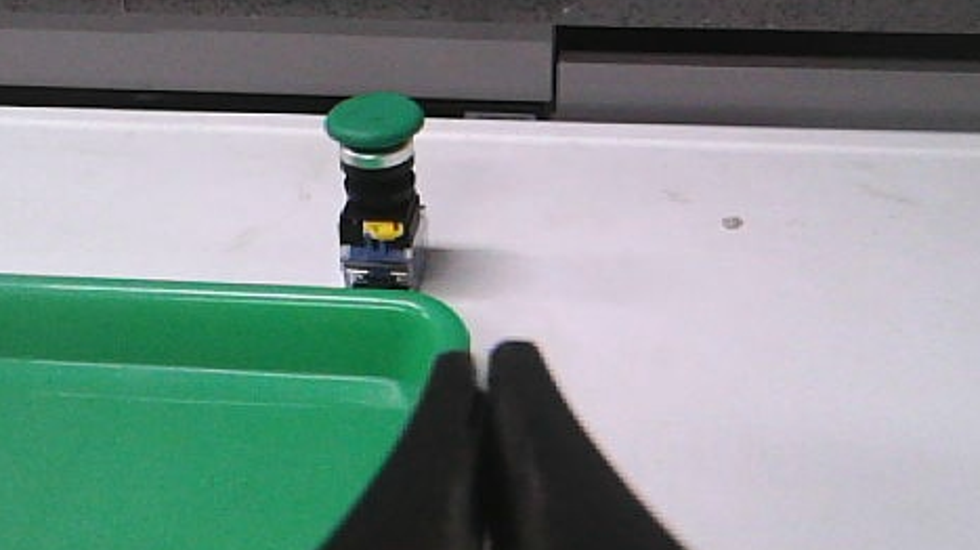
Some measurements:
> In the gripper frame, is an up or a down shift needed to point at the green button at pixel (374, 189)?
down
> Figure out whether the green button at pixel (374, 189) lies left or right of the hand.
left
